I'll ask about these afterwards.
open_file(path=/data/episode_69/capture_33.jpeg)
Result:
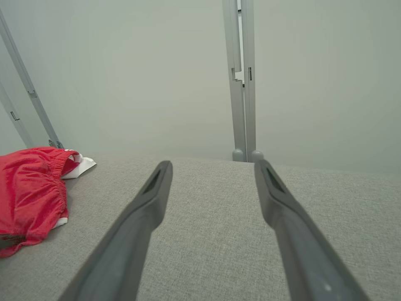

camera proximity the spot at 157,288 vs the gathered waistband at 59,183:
spot at 157,288
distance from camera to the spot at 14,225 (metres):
0.262
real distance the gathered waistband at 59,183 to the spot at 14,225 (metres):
0.088
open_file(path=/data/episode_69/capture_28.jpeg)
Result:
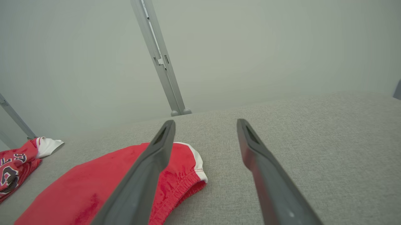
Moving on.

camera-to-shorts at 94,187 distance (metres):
0.198
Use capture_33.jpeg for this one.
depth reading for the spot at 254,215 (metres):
0.258
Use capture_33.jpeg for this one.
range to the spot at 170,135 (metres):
0.799
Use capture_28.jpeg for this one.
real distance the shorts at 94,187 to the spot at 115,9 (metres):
0.655
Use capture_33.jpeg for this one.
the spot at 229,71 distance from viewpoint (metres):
0.600
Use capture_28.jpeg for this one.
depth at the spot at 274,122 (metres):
0.317
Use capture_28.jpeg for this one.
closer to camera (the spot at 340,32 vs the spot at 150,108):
spot at 340,32
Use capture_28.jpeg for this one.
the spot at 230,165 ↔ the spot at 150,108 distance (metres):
0.625
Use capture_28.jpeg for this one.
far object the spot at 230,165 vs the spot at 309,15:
spot at 309,15
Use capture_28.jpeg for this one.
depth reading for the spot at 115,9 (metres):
0.582
